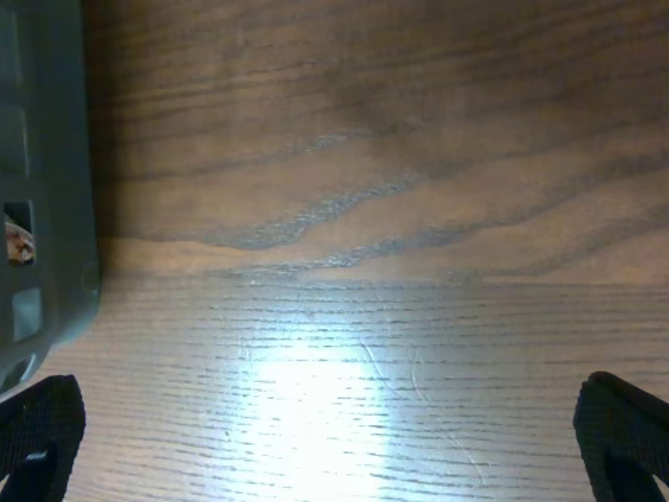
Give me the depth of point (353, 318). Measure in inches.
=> Approximately 7.7in
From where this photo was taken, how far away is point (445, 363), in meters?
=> Approximately 0.187m
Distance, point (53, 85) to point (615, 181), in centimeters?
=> Approximately 22.7cm
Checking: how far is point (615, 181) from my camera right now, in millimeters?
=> Approximately 161mm
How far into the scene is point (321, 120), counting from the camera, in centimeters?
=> Approximately 18.8cm
